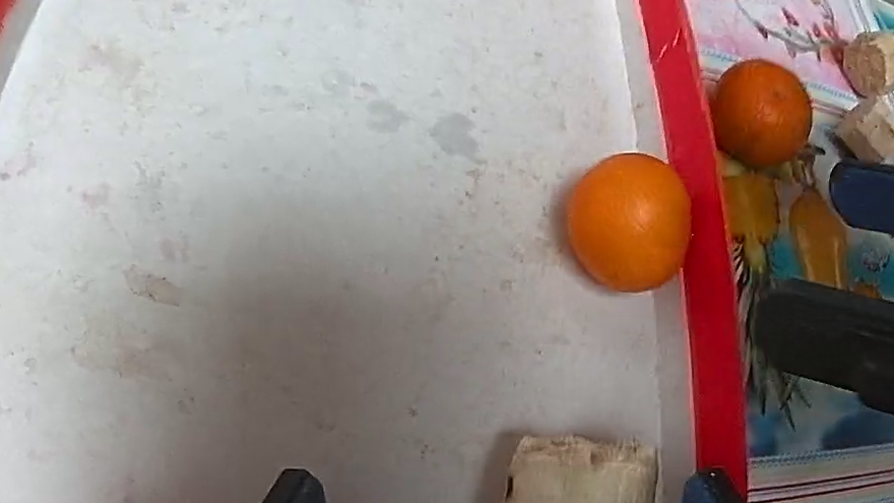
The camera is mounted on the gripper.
If the red-rimmed white tray near column 265, row 93 were picked up and set down at the orange near column 626, row 207, it would have traveled across the image to the right.
The answer for where the beige cut chunk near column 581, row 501 is vertically in the image relative to the red-rimmed white tray near column 265, row 93 is down.
Sliding the beige cut chunk over to the orange near column 626, row 207 would move it in the image in this vertical direction: up.
To place the red-rimmed white tray near column 265, row 93 at the beige cut chunk, the robot would have to move it horizontally to the right in the image.
